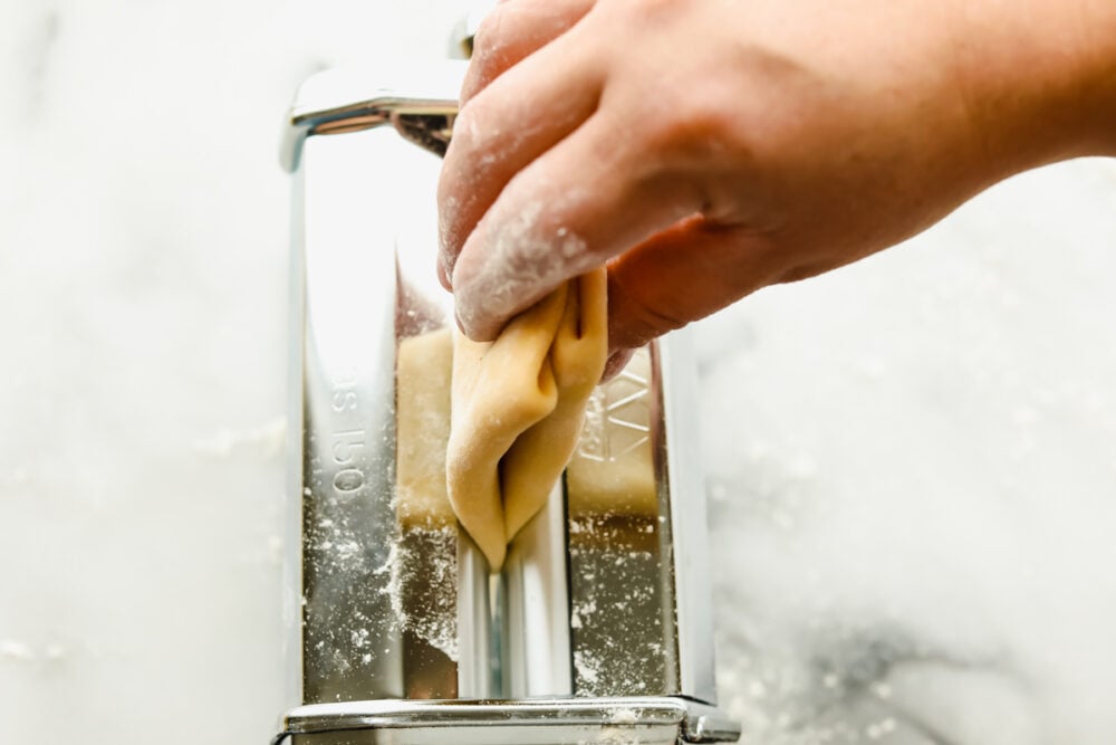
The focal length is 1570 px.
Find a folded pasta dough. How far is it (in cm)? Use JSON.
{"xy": [522, 409], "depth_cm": 37.1}
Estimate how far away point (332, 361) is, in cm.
46.3
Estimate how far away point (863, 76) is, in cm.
32.2
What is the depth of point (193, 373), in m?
0.533
